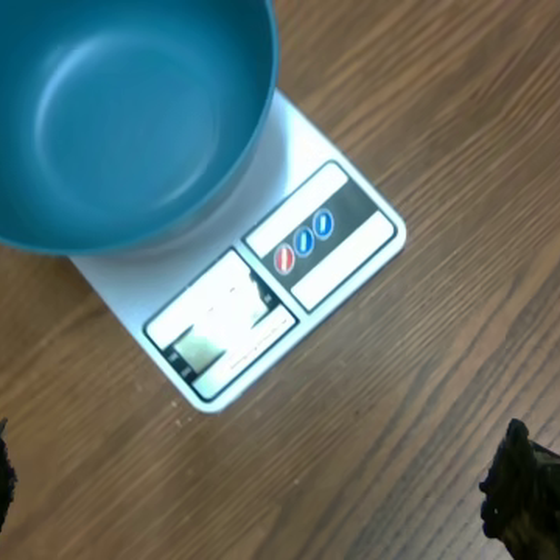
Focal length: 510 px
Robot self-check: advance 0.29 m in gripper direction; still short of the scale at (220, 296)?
nope
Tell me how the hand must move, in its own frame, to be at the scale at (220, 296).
2.1 cm to the left / 5.7 cm down / 17.4 cm forward
